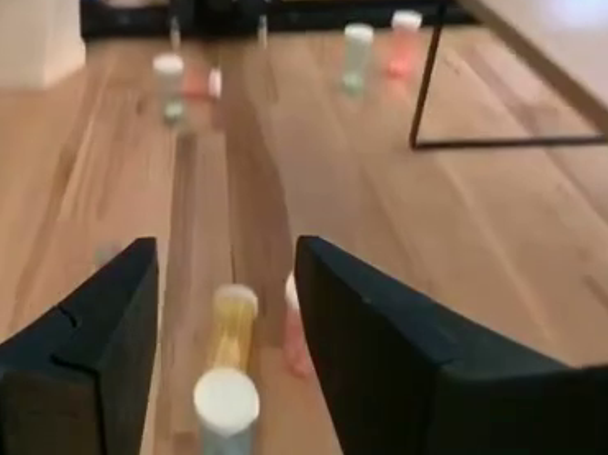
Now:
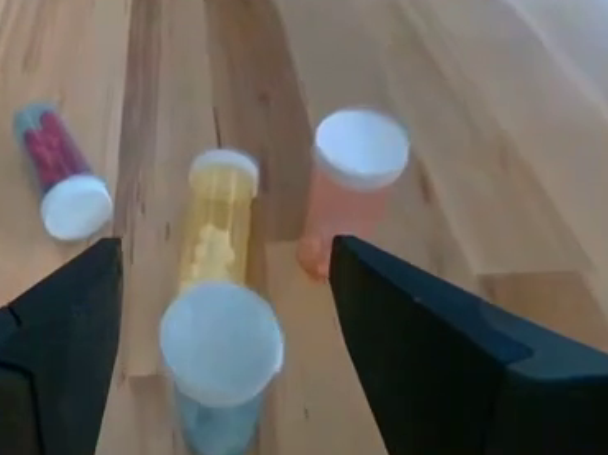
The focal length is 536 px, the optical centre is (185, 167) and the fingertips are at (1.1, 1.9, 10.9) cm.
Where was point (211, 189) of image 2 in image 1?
[226, 311]
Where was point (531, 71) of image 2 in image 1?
[457, 229]
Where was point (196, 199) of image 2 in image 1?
[216, 318]
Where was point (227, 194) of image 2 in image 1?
[236, 316]
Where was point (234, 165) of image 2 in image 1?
[242, 295]
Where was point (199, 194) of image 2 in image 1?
[218, 314]
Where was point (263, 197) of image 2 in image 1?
[261, 319]
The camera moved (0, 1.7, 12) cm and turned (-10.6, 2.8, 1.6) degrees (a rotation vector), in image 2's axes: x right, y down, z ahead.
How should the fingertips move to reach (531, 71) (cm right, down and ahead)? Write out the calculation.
Match in image 1: (457, 229)
Lens distortion: small
With the camera's turn undone = (457, 229) rotated by (10.6, -2.8, -1.6) degrees = (424, 122)
Disparity in x = 424 - 531 = -107 px
Pixels from centre = 424 - 185 = 239 px
Depth = (focal length * move right - pixels from centre * move ahead) / disparity = (536 * 0 - 239 * 12) / (-107) = (0 - 2868) / (-107) = -2868 / (-107) = 26.8 cm
Right of the camera ~ 17.5 cm
Down from the camera ~ -4.9 cm
Offset = (right, down, depth) - fingertips = (17.5, -4.9, 26.8) - (1.1, 1.9, 10.9) = (16.4, -6.8, 15.9) cm
Between the fingers? no
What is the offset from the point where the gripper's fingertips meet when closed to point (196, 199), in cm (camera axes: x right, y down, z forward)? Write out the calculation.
Match in image 1: (216, 318)
Lens distortion: small, but the parallax is too slight for a reliable depth
Depth by eye ~ 20.7 cm
Right of the camera = (x - centre x) * depth / focal length = (196 - 185) * 20.7 / 536 = 0.4 cm
Down from the camera = (y - centre y) * depth / focal length = (199 - 167) * 20.7 / 536 = 1.2 cm
Offset = (right, down, depth) - fingertips = (0.4, 1.2, 20.7) - (1.1, 1.9, 10.9) = (-0.7, -0.7, 9.8) cm
Between the fingers? no
